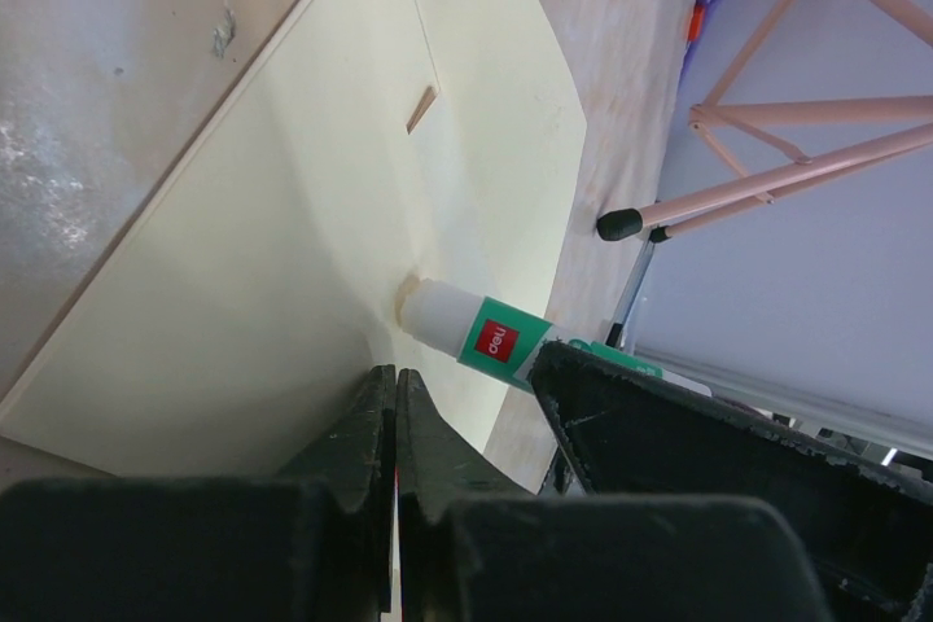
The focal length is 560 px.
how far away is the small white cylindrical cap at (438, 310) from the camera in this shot 14.7 centimeters
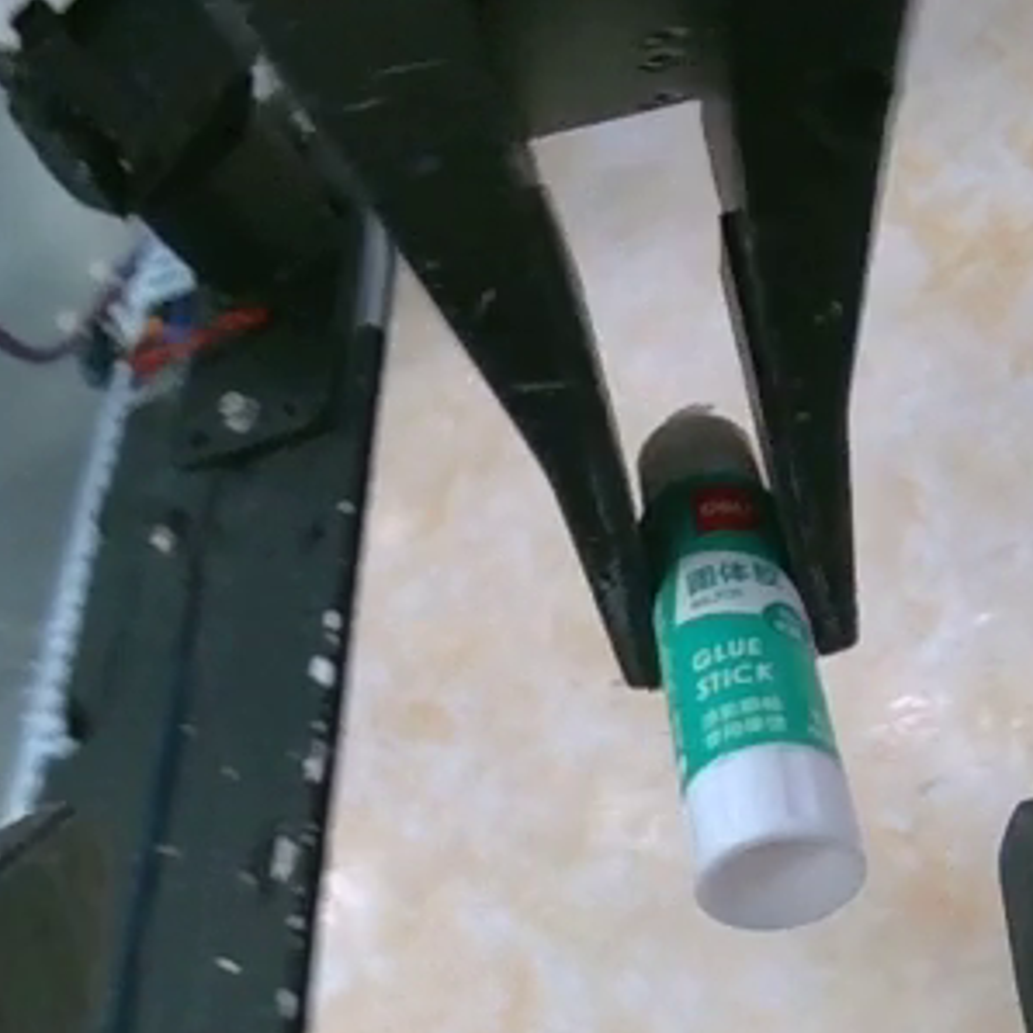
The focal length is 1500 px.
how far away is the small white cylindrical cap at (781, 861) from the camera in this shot 16.3 centimeters
